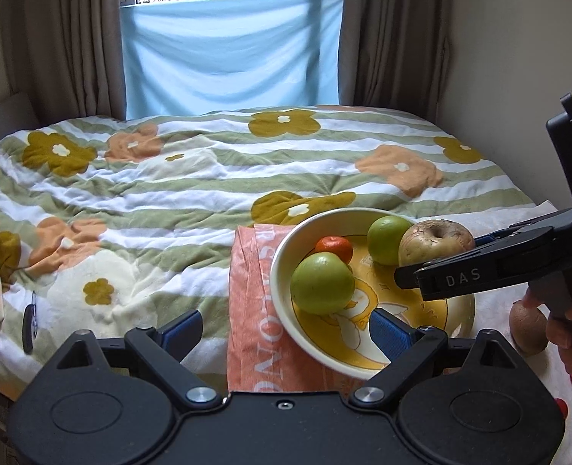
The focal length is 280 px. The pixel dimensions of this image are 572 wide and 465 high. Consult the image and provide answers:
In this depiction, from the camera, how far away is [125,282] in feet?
1.693

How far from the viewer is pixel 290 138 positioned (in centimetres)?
95.4

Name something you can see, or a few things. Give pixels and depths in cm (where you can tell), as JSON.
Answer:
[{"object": "green apple", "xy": [322, 283], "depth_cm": 23.0}, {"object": "cream bowl", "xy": [280, 250], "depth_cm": 27.6}, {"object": "kiwi", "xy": [526, 327]}, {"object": "russet apple", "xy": [436, 239], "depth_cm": 20.6}, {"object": "orange-pink cloth", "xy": [249, 308], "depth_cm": 25.4}, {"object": "small red fruit", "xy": [560, 407]}]

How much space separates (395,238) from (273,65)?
138.7cm

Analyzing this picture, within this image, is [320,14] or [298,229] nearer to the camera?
[298,229]

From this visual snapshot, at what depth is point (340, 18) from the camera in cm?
119.0

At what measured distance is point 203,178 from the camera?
2.606 feet

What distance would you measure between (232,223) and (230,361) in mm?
471

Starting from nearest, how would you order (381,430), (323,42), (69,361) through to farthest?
(381,430) < (69,361) < (323,42)

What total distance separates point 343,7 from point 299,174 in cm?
98.7

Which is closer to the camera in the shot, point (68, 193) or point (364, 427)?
point (364, 427)

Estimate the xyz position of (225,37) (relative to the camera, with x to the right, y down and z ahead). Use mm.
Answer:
(-302, -993, 1171)

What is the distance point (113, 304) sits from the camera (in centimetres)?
46.7

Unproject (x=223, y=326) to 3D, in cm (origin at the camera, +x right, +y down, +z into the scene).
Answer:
(-10.8, 16.1, 46.1)

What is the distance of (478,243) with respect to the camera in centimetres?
20.4

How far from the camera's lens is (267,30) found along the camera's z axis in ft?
3.899

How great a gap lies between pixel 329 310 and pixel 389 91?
4.923ft

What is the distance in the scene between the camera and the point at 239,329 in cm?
23.9
